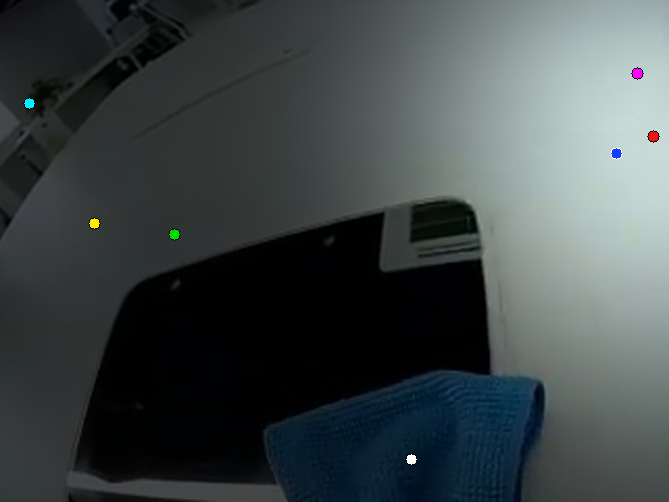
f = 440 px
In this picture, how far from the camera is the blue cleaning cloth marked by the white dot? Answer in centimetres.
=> about 10.3cm
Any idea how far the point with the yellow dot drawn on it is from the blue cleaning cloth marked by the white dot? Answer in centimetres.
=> about 41.9cm
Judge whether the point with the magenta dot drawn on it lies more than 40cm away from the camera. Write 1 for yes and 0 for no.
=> 0
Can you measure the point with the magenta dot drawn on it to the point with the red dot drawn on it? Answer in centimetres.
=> about 7.9cm
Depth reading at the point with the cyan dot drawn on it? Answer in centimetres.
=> about 392.8cm
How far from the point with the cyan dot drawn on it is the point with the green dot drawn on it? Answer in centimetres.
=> about 523.3cm
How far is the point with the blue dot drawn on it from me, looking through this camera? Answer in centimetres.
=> about 19.3cm
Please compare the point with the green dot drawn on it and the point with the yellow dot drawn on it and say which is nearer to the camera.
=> the point with the green dot drawn on it
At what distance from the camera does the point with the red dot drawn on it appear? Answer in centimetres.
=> about 19.1cm
